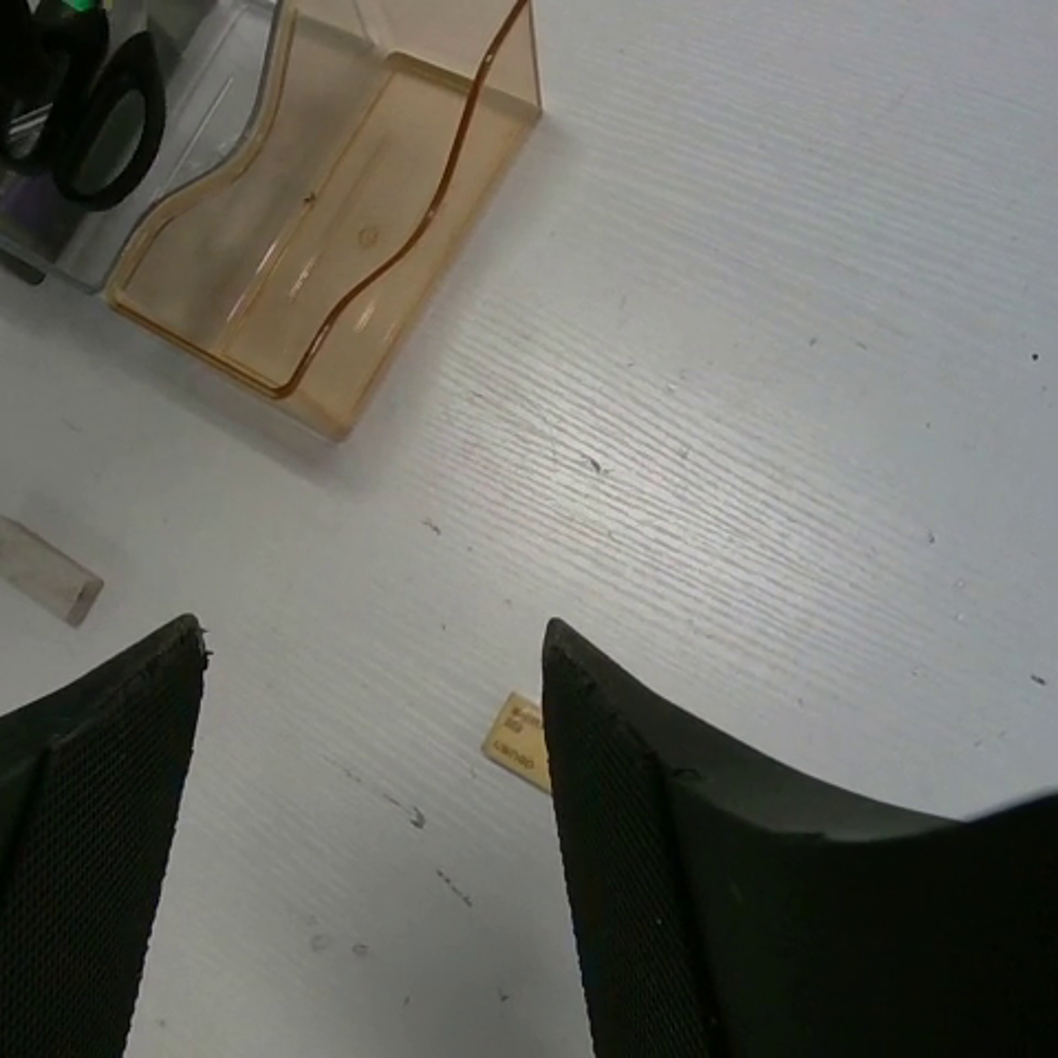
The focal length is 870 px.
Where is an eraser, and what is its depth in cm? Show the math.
Position in the image: (38, 569)
Endpoints: (22, 592), (54, 545)
Size in the image = √((54 - 22)² + (592 - 545)²) = 57 px
Actual size ≈ 2.3 cm
Depth = focal length · actual size / size in the image = 870 · 2.3 / 57 = 35.1 cm
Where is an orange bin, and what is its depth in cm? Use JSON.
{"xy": [329, 221], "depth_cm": 34.8}
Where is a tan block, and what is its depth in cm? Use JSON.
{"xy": [521, 739], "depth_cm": 29.4}
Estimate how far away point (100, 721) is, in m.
0.100
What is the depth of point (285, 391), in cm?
27.0
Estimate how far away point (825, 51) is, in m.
0.309
